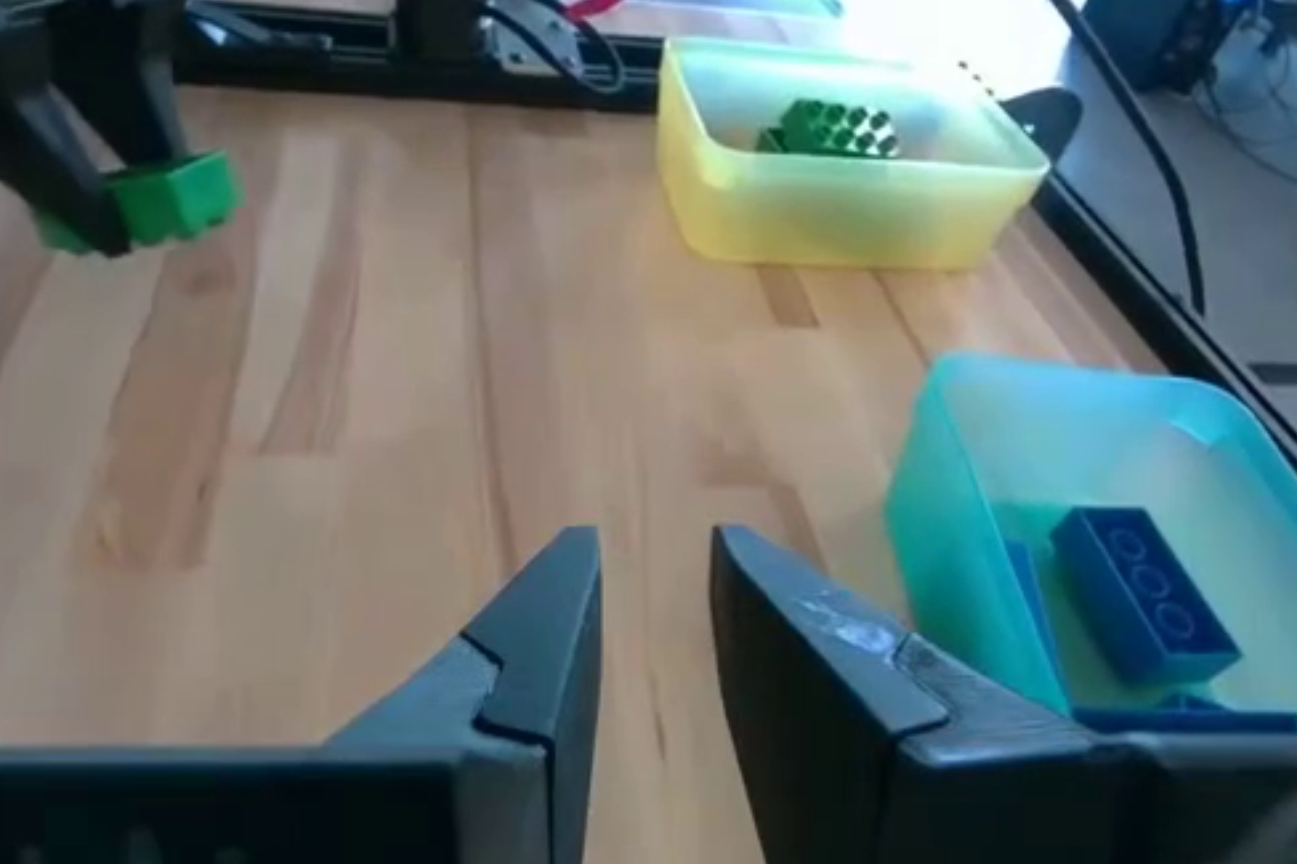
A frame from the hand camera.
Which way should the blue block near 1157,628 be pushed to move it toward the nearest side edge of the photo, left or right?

right

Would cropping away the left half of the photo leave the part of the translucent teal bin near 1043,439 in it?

yes

